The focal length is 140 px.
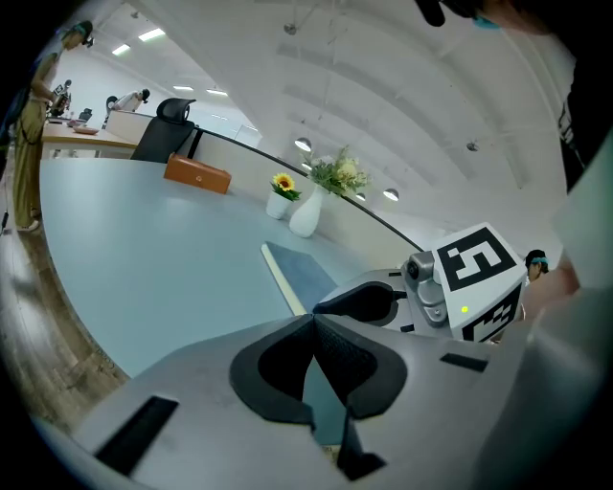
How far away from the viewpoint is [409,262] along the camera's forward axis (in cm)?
12.2

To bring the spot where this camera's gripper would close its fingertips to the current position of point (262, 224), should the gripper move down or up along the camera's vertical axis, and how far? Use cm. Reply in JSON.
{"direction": "up", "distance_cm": 11.7}

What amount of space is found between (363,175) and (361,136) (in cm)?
430.3

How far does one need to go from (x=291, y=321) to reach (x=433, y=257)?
130mm

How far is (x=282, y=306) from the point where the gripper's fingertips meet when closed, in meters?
0.094

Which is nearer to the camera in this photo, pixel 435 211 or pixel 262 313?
pixel 262 313

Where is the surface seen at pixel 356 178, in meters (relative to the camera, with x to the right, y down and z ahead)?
(0.161, -0.224, 0.454)

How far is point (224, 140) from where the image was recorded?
658 millimetres

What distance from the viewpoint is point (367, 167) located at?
13.885 ft

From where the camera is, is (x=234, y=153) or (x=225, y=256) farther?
(x=234, y=153)

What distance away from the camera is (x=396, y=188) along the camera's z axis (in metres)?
4.271

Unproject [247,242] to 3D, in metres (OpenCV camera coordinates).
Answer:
(-0.130, -0.004, 0.292)

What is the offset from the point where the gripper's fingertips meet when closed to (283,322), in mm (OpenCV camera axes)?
(-25, -1, -22)

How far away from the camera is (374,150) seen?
3665 millimetres

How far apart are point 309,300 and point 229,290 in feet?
0.361

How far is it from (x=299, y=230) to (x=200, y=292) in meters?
0.415

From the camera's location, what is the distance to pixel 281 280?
0.217 metres

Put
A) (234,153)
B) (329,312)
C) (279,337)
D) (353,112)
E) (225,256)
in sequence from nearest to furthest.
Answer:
(279,337), (329,312), (225,256), (234,153), (353,112)

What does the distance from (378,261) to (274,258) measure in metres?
0.810

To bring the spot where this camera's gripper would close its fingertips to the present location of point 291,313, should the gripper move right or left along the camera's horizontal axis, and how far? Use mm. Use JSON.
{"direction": "left", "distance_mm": 32}

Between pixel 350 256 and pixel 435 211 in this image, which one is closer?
pixel 350 256

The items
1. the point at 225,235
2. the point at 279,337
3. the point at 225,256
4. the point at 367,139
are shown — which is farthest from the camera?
the point at 367,139

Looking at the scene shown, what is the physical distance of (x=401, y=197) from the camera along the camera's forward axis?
4323mm

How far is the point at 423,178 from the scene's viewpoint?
347.2 centimetres

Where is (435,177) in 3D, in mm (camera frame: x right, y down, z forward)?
(3631, -1930, 3172)

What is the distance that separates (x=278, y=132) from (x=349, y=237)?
5187 millimetres

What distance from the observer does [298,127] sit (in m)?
4.020
